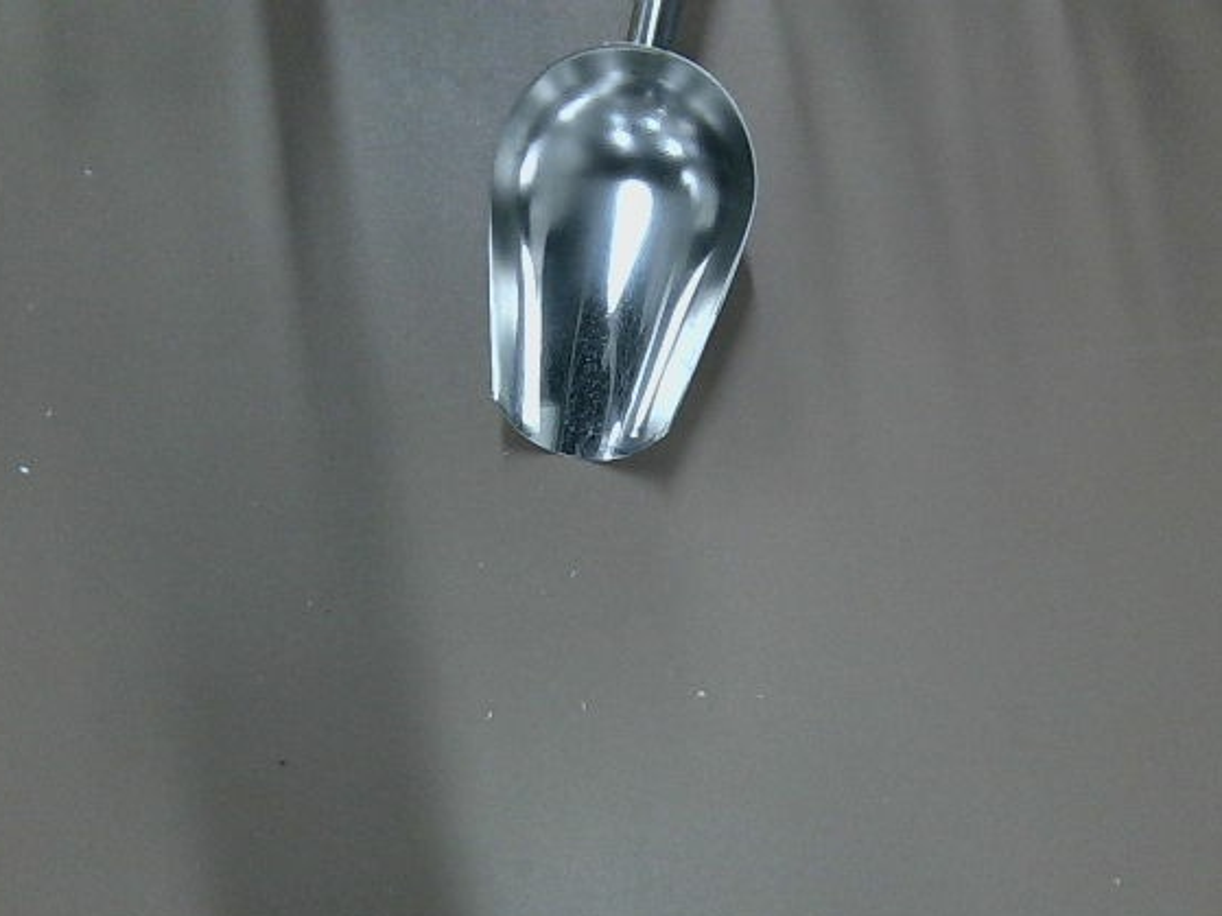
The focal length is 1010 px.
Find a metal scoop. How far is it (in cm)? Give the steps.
Position in the image: (626, 162)
Endpoints: (490, 221), (743, 238)
Apparent size = √((743 − 490)² + (238 − 221)²) = 254 px
Real size ≈ 9.3 cm
Distance from the camera = focal length × real size ÷ apparent size = 1010 × 9.3 ÷ 254 = 37.0 cm
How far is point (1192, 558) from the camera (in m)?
0.408
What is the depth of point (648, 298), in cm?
37.6
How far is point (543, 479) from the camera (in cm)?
39.5
